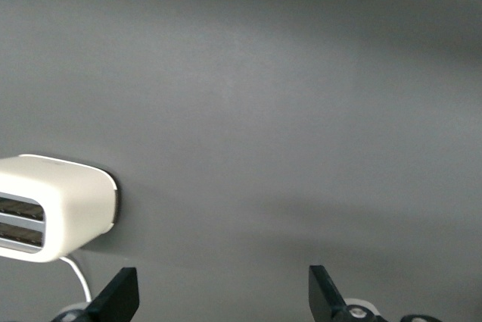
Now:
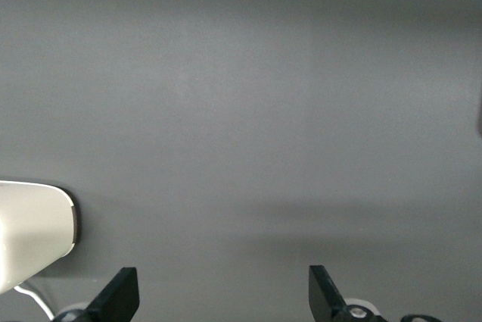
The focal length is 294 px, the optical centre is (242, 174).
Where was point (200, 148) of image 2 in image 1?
[238, 151]
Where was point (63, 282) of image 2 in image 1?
[99, 256]
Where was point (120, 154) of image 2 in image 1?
[163, 148]
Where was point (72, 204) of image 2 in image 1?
[115, 187]
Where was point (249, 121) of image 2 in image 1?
[286, 131]
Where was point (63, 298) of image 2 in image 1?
[97, 270]
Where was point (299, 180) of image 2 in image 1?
[326, 192]
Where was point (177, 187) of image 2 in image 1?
[211, 184]
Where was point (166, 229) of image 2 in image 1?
[197, 222]
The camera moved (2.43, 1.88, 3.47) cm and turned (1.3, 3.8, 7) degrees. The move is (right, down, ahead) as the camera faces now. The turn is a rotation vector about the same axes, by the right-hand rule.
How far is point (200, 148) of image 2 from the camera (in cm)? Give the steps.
Match in image 1: (238, 151)
Lens distortion: small
With the camera's turn undone = (238, 151) rotated by (-1.3, -3.8, -7) degrees = (216, 159)
Parallax in x = 216 - 200 = 16 px
Pixels from centre = 216 - 242 = -26 px
Depth = (focal length * move right - pixels from centre * move ahead) / parallax = (294 * 2.43 - (-26) * 3.47) / 16 = (714.42 - (-90.22)) / 16 = 804.64 / 16 = 50.3 cm
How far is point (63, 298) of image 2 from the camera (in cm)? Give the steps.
Match in image 1: (97, 270)
Lens distortion: small
With the camera's turn undone = (97, 270) rotated by (-1.3, -3.8, -7) degrees = (85, 300)
Parallax in x = 85 - 63 = 22 px
Pixels from centre = 85 - 242 = -157 px
Depth = (focal length * move right - pixels from centre * move ahead) / parallax = (294 * 2.43 - (-157) * 3.47) / 22 = (714.42 - (-544.79)) / 22 = 1259.21 / 22 = 57.2 cm
